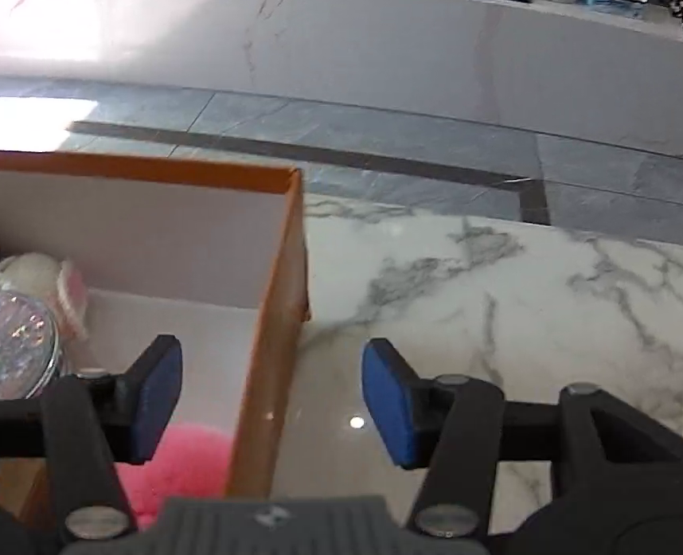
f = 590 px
(1) From where this photo was taken, how far away is the surface at (x=324, y=377)? Use centimetres. Leave out the unit.
Solution: 36
(2) The surface at (x=598, y=342) vs the surface at (x=197, y=197), which is nearer the lens?
Solution: surface at (x=197, y=197)
(3) Given 100 cm, is the surface at (x=127, y=115) nearer the camera than that?
Solution: no
